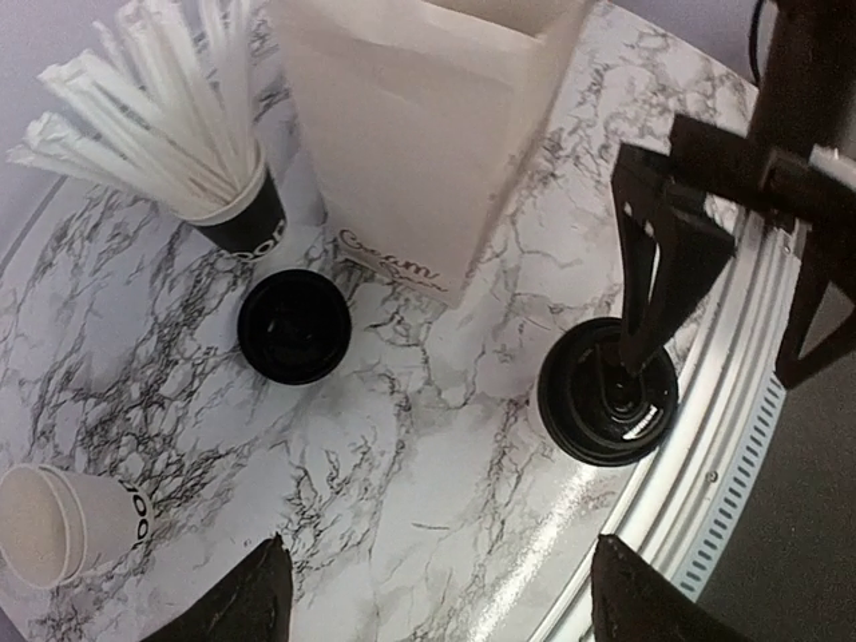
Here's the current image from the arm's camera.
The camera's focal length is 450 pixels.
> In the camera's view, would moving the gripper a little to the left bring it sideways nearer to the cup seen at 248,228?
yes
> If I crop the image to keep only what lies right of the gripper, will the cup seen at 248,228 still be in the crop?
no
